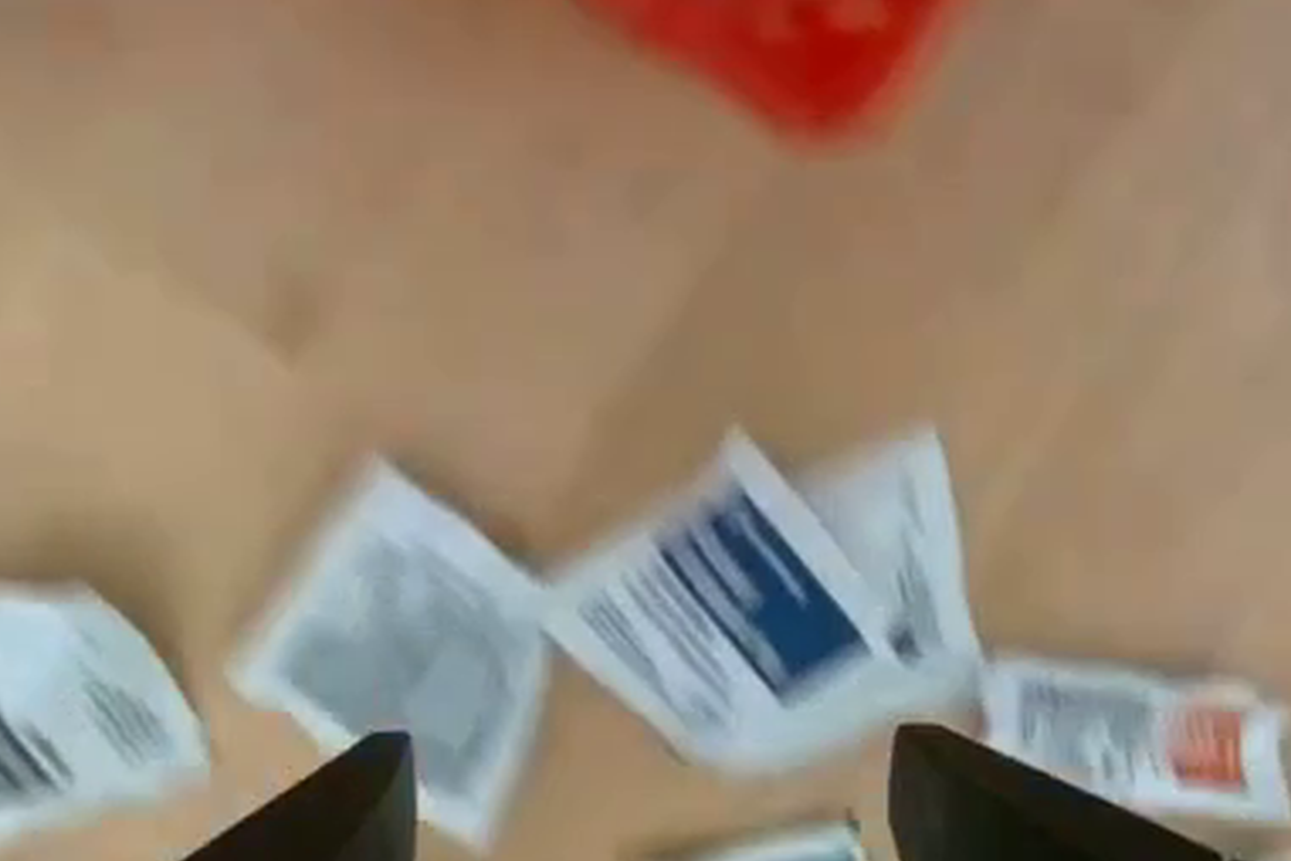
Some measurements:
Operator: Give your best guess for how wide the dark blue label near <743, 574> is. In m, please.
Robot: Best guess: 0.018 m.
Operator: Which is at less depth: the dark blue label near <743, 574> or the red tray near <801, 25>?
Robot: The red tray is in front.
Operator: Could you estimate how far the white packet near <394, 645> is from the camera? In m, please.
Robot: It's roughly 0.190 m from the lens.
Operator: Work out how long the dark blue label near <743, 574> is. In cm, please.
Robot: About 3.5 cm, I think.
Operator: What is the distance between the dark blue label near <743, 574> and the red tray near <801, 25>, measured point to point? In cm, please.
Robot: 9.3 cm
